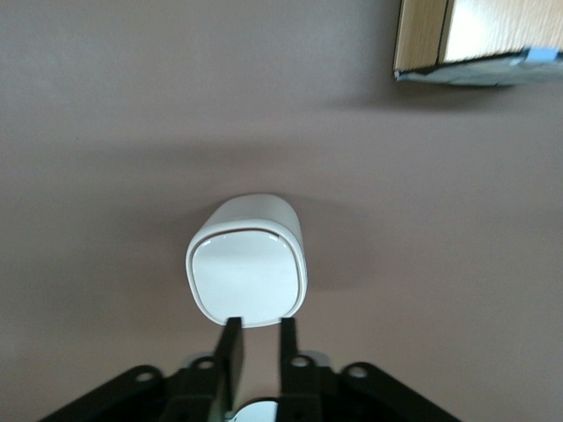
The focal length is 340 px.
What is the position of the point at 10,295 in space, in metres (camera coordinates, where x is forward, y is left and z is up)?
(0.555, 0.454, -0.139)

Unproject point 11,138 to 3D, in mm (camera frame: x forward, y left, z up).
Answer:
(466, 380, 102)

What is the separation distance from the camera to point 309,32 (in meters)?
0.41

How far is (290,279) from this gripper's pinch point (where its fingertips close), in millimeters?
228

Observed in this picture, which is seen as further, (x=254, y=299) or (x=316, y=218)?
(x=316, y=218)

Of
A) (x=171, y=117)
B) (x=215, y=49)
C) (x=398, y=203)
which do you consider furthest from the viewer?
(x=398, y=203)

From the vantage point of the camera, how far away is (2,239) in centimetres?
52.1

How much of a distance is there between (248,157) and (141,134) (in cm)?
14.9

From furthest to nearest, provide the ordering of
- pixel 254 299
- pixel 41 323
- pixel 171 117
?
pixel 41 323, pixel 171 117, pixel 254 299

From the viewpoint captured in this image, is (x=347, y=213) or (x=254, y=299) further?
(x=347, y=213)

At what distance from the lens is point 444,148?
1.475 ft

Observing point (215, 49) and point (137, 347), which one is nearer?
point (215, 49)

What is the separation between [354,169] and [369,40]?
0.16m

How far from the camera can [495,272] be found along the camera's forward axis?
0.51m

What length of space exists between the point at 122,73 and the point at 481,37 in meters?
0.40

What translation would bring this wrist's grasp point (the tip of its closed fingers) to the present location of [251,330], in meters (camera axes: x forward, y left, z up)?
(0.408, 0.047, -0.144)

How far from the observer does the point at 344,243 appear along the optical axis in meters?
0.50

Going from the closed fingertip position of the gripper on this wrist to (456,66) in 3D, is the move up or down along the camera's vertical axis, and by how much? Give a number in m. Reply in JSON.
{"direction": "up", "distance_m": 0.172}

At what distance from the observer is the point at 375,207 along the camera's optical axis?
481 mm

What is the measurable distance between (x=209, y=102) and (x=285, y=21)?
136mm

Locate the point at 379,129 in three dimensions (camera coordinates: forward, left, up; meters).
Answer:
(0.445, -0.124, 0.108)

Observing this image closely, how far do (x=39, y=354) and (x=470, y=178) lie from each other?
0.77 meters

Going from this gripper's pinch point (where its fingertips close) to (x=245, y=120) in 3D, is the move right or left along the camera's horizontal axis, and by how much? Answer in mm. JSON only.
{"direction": "left", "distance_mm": 43}

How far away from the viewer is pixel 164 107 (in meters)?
0.45

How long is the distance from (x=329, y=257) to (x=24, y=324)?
20.98 inches

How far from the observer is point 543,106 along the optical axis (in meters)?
0.43

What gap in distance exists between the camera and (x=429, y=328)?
0.55m
